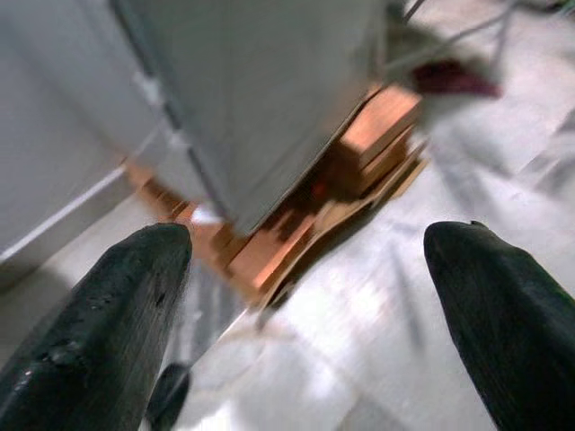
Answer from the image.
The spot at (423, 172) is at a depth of 92.3 cm.
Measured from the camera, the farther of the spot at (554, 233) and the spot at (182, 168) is the spot at (554, 233).
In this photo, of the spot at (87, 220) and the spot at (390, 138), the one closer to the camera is the spot at (390, 138).
